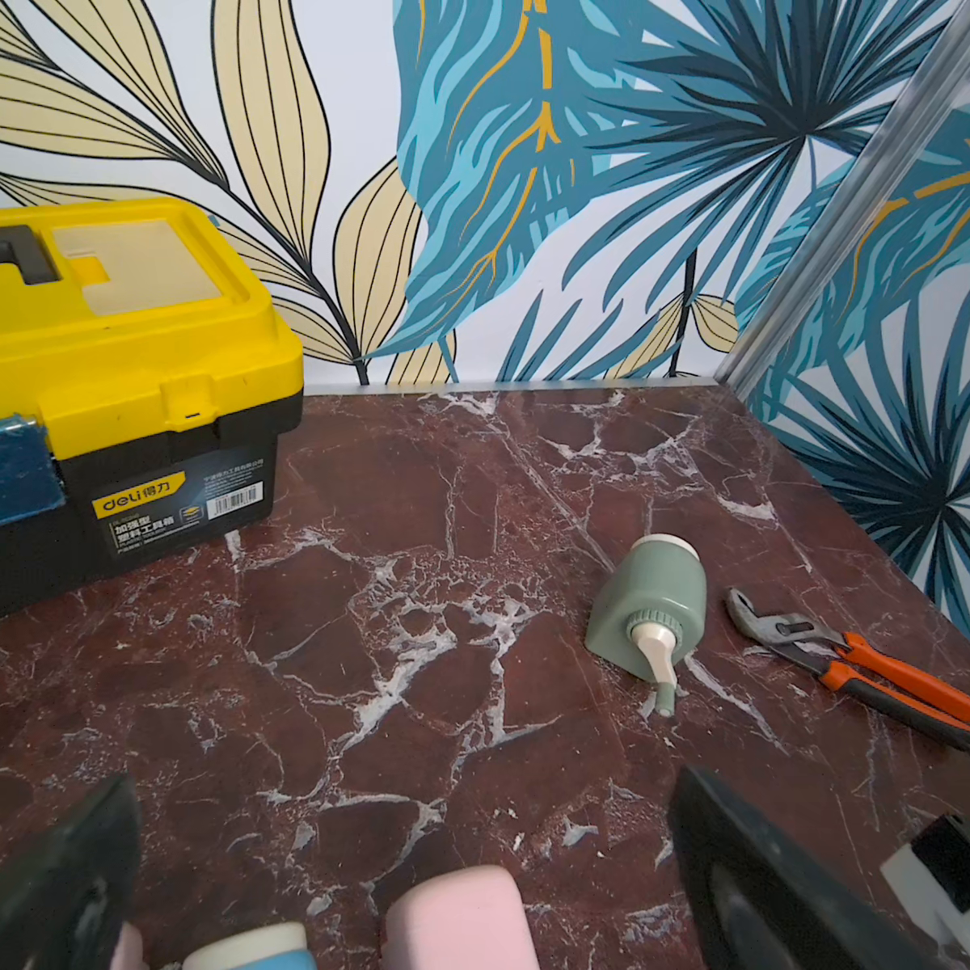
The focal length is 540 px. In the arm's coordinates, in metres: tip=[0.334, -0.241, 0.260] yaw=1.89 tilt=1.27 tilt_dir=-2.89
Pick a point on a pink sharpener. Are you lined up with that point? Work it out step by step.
Pink sharpener: pixel (457, 913)
Spot straight below the gripper: (304, 947)
Offset right in the picture ≈ 0.063 m
Offset up in the picture ≈ 0.011 m
Picture right, in the arm's axes = (cos(yaw), sin(yaw)) = (cos(1.89), sin(1.89)) = (-0.314, 0.949)
Picture up, in the arm's axes = (-sin(yaw), cos(yaw)) = (-0.949, -0.314)
Move = offset right × picture right + offset up × picture up = 0.063 × (-0.314, 0.949) + 0.011 × (-0.949, -0.314) = (-0.030, 0.056) m
Goal = tip + move = (0.334, -0.241) + (-0.030, 0.056) = (0.304, -0.185) m
Length of the move = √((-0.030)² + 0.056²) = 0.064 m
Lined up (within 0.02 m)? 0.064 ≥ 0.02, so no
